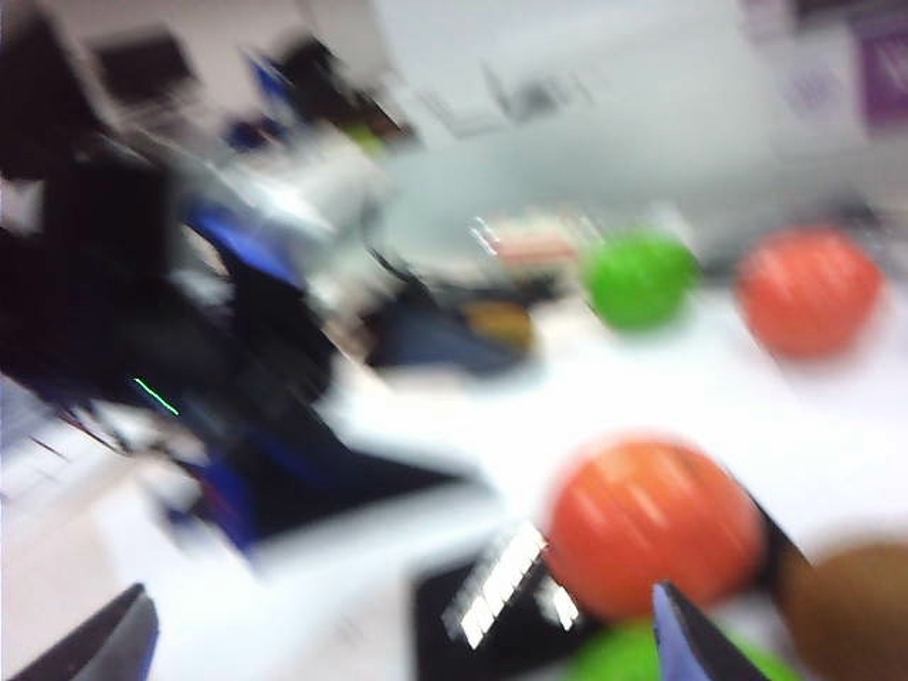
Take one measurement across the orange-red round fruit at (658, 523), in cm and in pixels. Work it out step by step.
Physical size ≈ 7.6 cm
Opposite edges: (549, 543), (754, 506)
Apparent size = √((754 - 549)² + (543 - 506)²) = 208 px
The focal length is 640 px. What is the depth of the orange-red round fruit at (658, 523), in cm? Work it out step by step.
Depth = focal length · physical size / apparent size = 640 · 7.6 / 208 = 23.4 cm
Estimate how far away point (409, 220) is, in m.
0.800
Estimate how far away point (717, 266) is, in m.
0.513
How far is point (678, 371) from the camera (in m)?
0.440
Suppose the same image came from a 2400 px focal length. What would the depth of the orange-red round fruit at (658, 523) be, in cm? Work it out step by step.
Depth = focal length · physical size / apparent size = 2400 · 7.6 / 208 = 87.7 cm
